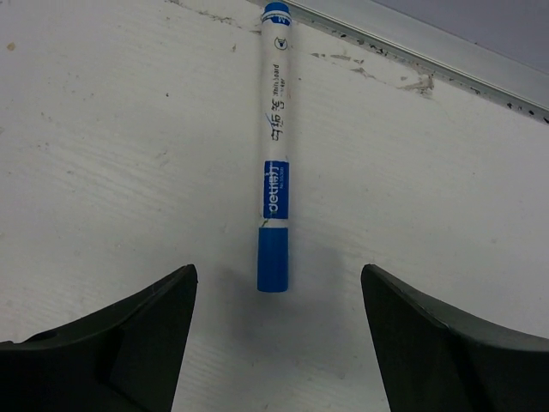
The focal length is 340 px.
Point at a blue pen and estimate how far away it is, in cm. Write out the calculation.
Position in the image: (275, 19)
Edge pixels: (262, 147), (288, 147)
Span in the image = 288 − 262 = 26 px
Actual span ≈ 1.3 cm
Distance = focal length × actual span ÷ span in the image = 340 × 1.3 ÷ 26 = 17.0 cm
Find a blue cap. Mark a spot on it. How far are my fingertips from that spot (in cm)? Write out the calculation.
Where the fingertips would meet: pixel (278, 252), depth ≈ 14.9 cm
Blue cap: pixel (273, 238), depth ≈ 16.3 cm
Forward = object depth − fingertip depth = 16.3 − 14.9 = 1.4 cm
Right of the fingertips ≈ -0.3 cm
Down from the fingertips ≈ -0.5 cm
Straight-line distance = √(forward² + right² + down²) = √(1.4² + (-0.3)² + (-0.5)²) = 1.5 cm
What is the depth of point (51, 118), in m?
0.17
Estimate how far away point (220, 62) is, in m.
0.18
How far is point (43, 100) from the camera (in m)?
0.17
